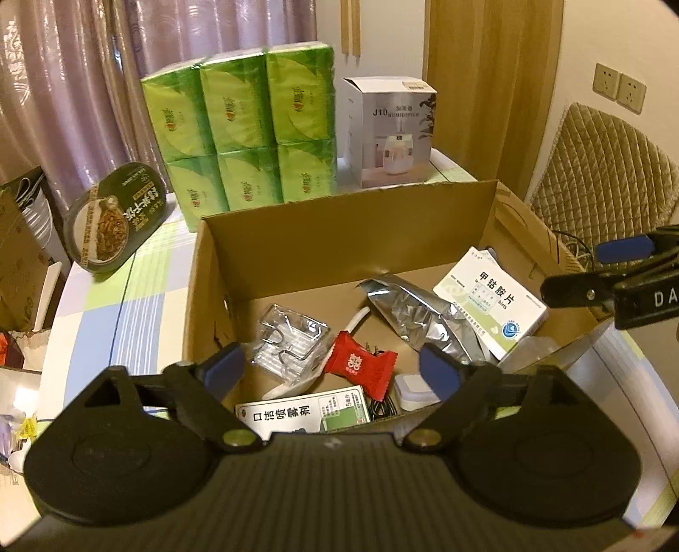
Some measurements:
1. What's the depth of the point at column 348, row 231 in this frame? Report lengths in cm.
33.2 centimetres
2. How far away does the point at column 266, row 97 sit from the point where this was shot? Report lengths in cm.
35.5 centimetres
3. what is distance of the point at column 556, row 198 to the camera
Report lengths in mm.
751 millimetres
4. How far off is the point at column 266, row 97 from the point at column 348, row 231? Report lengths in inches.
8.1 inches
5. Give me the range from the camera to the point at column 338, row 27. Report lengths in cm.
83.4 centimetres
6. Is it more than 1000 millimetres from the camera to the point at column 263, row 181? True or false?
false
